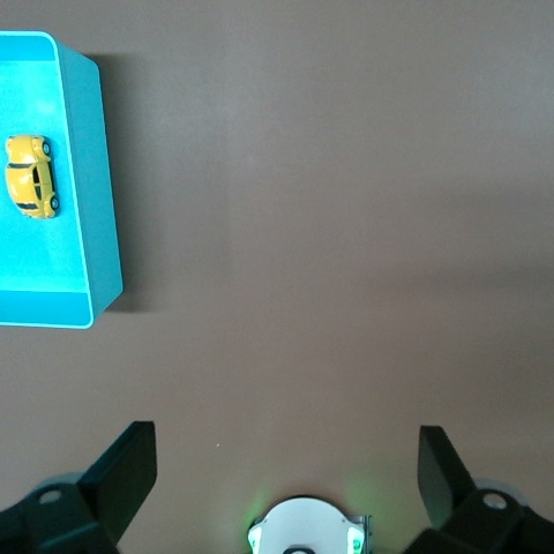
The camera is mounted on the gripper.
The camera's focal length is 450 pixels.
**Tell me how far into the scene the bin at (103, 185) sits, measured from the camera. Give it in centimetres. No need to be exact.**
56 centimetres

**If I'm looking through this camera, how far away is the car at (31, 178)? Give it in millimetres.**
549 millimetres

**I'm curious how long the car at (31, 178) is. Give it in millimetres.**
100 millimetres

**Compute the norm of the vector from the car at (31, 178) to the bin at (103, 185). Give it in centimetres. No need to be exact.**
9 centimetres

